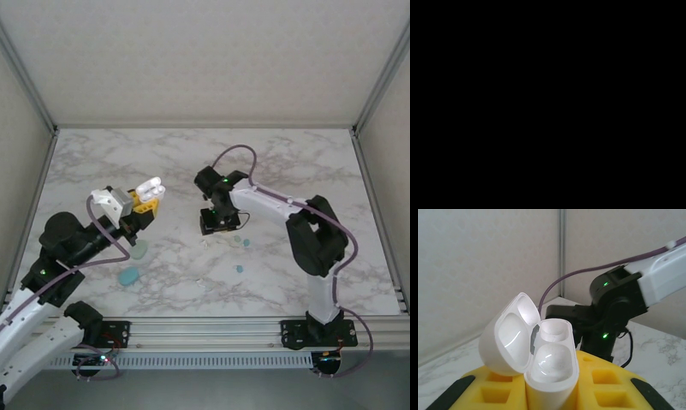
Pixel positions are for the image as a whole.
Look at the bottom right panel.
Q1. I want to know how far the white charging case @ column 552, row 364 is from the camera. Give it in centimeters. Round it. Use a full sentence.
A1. Seen from the camera, the white charging case @ column 552, row 364 lies at a depth of 7 centimeters.

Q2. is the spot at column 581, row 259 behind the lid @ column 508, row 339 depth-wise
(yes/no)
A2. Yes.

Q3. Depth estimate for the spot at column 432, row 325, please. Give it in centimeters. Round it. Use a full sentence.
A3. From the viewpoint of this photo, the spot at column 432, row 325 is 55 centimeters away.

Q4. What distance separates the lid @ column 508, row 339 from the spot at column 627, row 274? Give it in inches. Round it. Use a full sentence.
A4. The direct distance between the lid @ column 508, row 339 and the spot at column 627, row 274 works out to 9 inches.

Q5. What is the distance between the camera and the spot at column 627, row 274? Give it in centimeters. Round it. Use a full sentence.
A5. Seen from the camera, the spot at column 627, row 274 lies at a depth of 24 centimeters.

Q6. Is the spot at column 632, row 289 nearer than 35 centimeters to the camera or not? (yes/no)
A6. Yes.

